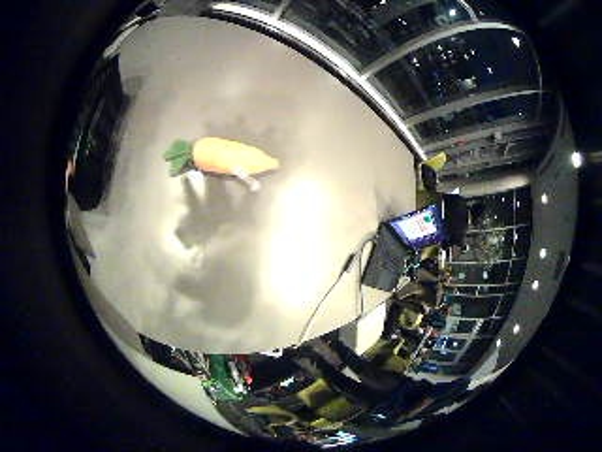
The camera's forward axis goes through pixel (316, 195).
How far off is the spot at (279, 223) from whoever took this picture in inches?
11.7 inches

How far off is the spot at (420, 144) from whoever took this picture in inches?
99.4 inches

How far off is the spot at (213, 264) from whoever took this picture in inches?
8.0 inches

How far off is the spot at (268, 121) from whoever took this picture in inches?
12.0 inches

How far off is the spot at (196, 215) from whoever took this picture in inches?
7.9 inches

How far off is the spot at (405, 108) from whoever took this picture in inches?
82.5 inches

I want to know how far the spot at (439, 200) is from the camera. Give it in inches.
35.6 inches

